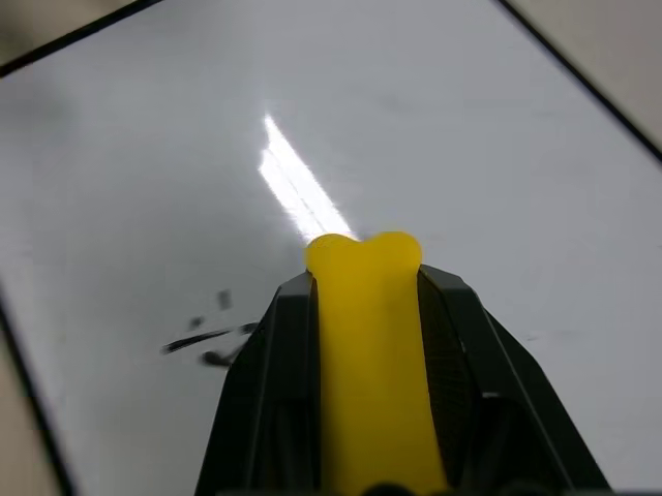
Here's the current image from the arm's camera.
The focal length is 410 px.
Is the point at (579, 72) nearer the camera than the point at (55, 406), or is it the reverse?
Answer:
the point at (55, 406)
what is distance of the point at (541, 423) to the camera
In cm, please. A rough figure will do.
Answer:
6 cm
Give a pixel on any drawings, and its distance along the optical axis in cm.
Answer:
(192, 341), 13 cm
